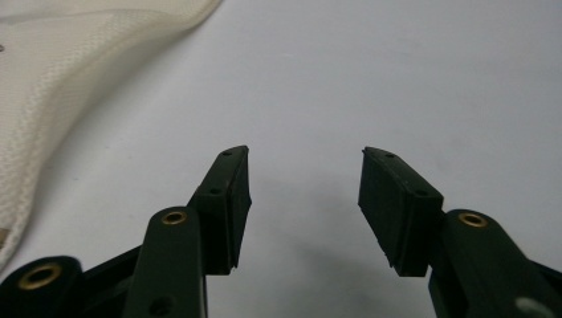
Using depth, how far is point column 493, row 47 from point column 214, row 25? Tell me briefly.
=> approx 23.2 centimeters
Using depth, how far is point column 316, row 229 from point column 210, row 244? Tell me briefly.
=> approx 7.5 centimeters
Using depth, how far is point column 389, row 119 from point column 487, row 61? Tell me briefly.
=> approx 9.1 centimeters
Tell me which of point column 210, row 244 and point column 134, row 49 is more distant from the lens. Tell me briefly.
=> Point column 134, row 49 is the farther one.
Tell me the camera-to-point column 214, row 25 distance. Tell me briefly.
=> Around 27.2 centimeters.
